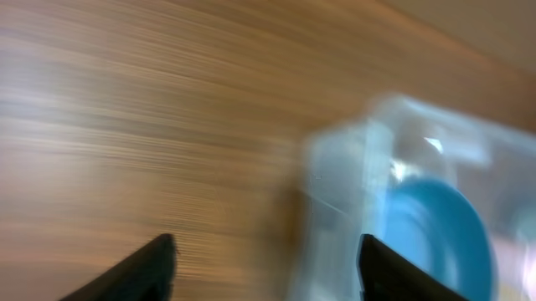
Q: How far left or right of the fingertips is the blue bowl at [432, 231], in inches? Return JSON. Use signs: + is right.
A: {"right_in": 8.4}
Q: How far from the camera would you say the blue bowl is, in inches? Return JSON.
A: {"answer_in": 13.9}
